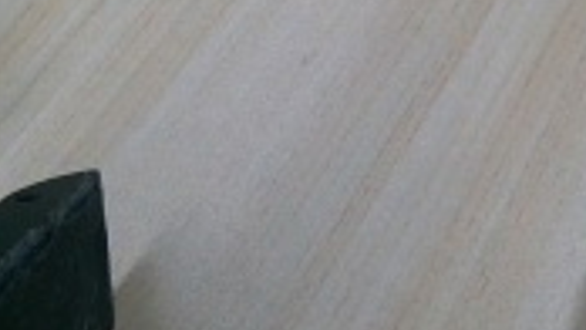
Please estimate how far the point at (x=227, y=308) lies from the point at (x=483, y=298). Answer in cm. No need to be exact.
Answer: That's roughly 4 centimeters.
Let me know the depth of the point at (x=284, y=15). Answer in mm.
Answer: Somewhere near 130 millimeters.
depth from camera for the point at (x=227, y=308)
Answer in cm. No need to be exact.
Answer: 11 centimeters, roughly.
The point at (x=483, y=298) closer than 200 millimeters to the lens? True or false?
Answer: true
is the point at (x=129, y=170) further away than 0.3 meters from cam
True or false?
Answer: false
